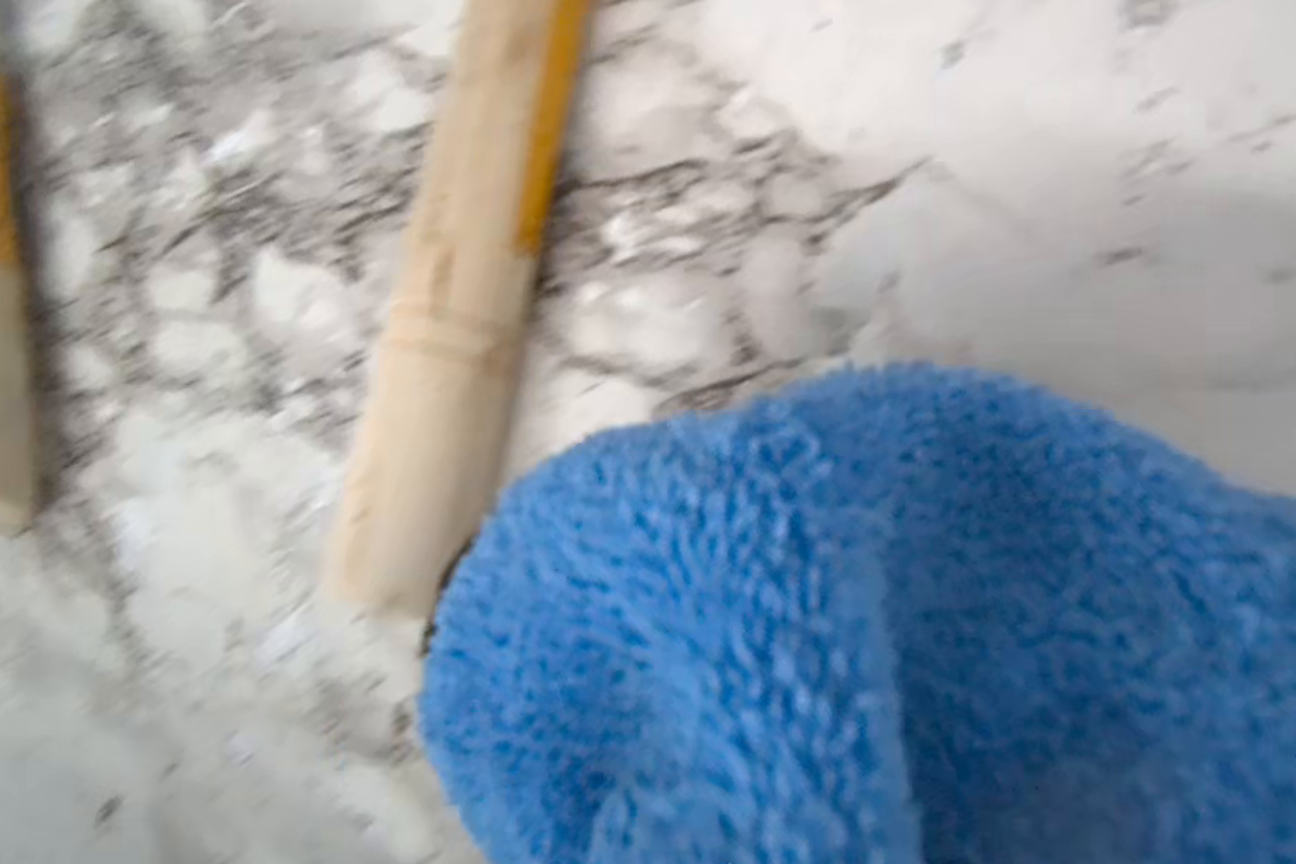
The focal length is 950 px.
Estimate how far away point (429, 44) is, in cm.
20.8
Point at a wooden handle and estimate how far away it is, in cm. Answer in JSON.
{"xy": [427, 462], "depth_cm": 16.5}
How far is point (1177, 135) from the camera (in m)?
0.14
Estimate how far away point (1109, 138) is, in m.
0.15
